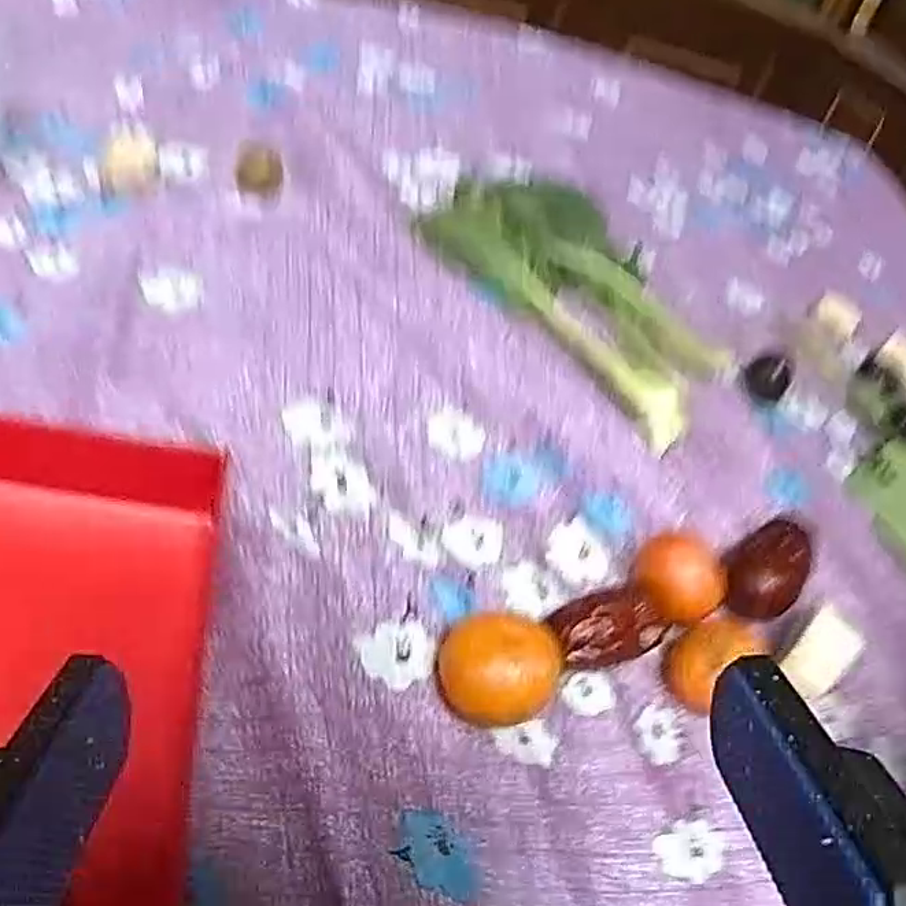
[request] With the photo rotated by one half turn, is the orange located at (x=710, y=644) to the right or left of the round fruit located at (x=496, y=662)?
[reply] left
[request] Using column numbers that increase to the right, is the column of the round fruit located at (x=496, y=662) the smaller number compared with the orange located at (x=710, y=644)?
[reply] yes
